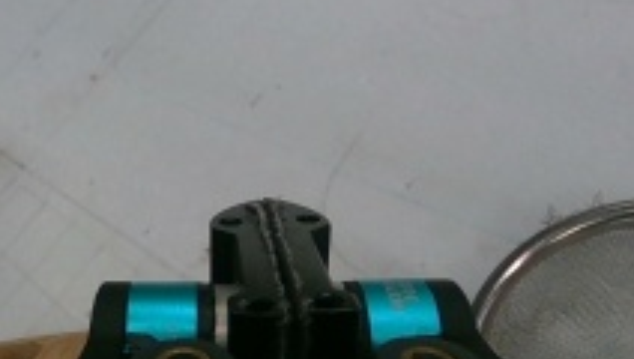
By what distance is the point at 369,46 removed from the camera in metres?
0.217

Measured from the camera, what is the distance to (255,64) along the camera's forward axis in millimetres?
231

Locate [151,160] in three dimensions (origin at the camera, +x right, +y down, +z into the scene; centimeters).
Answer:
(-5.8, -0.7, 22.2)

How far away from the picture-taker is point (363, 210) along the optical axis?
180 millimetres

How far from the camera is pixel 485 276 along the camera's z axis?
15.9cm

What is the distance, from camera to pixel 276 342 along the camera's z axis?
0.074 metres

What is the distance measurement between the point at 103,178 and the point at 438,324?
0.565 ft

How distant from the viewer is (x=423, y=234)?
170mm

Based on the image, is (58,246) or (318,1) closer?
(58,246)

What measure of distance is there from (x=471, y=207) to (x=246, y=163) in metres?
0.070

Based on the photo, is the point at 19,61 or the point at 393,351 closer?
the point at 393,351

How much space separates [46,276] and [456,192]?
0.133 meters

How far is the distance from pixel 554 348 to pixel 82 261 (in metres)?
0.140

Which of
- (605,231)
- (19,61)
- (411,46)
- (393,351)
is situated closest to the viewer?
(393,351)

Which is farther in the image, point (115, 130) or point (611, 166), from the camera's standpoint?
point (115, 130)

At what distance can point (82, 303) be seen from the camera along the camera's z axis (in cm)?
19.4

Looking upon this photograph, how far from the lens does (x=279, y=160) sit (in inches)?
7.93

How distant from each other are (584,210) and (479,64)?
0.061 meters

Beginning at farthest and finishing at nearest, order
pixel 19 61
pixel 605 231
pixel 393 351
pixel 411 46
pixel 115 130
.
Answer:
pixel 19 61 → pixel 115 130 → pixel 411 46 → pixel 605 231 → pixel 393 351

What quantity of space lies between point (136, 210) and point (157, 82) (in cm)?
6.0

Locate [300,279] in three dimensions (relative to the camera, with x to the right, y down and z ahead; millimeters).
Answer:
(-2, 12, 80)

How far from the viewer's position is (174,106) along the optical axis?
23.4 centimetres

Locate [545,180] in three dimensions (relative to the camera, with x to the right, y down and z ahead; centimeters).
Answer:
(5.4, 0.1, 16.9)
